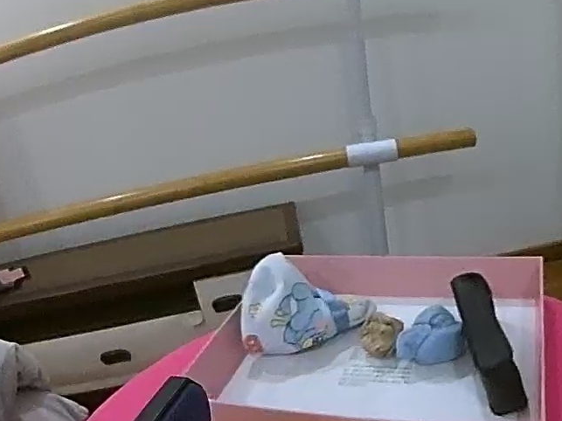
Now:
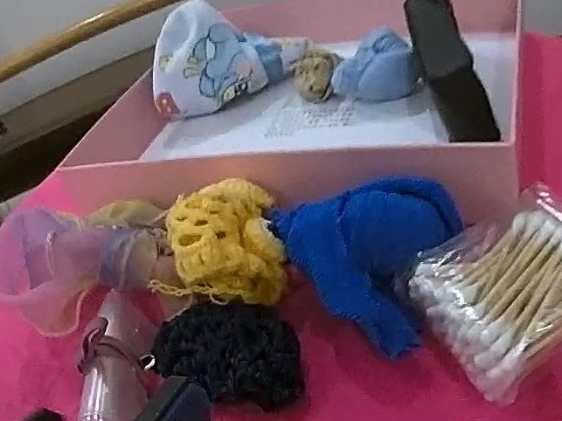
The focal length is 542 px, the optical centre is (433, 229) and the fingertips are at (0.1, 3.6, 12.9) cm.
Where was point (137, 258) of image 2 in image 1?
out of view
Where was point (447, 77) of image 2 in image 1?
[494, 367]
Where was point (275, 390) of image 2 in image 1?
out of view
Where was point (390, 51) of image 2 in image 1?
[443, 328]
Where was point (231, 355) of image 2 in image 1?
out of view
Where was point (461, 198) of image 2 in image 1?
out of view
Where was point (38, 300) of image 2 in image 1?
out of view
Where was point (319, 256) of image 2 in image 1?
out of view
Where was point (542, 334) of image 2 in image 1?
out of view
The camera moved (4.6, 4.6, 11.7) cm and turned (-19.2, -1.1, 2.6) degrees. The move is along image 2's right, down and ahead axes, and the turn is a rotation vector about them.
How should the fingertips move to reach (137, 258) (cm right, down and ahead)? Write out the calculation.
Match in image 1: out of view, so can't triangulate
Depth ≈ 21.9 cm
Right of the camera ≈ -13.4 cm
Down from the camera ≈ 1.3 cm
From the fingertips = (right, down, depth) − fingertips = (-13.4, 1.3, 21.9) − (0.1, 3.6, 12.9) = (-13.5, -2.3, 9.0) cm
Between the fingers? no
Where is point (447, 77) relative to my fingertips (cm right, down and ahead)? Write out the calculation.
Match in image 1: (494, 367)
Lens distortion: too large to triangulate
Depth ≈ 27.2 cm
Right of the camera ≈ 0.7 cm
Down from the camera ≈ -7.9 cm
From the fingertips = (right, down, depth) − fingertips = (0.7, -7.9, 27.2) − (0.1, 3.6, 12.9) = (0.6, -11.5, 14.3) cm
Between the fingers? no
